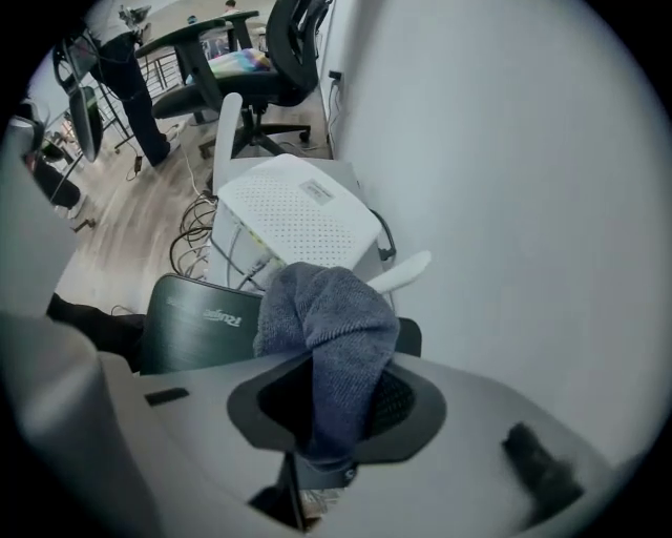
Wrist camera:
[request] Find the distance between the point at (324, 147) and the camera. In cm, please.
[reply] Around 81.6 cm
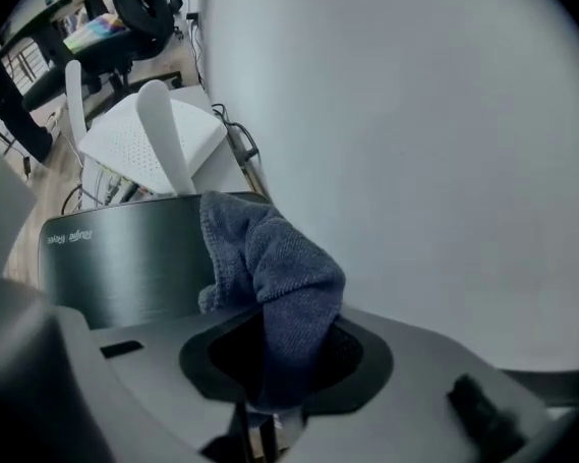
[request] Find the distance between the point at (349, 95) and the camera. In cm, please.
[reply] Around 8.0 cm
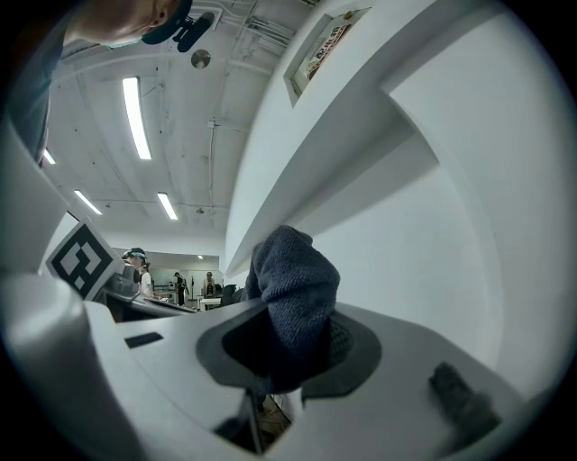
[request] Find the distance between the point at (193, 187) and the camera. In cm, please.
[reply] Around 248.6 cm
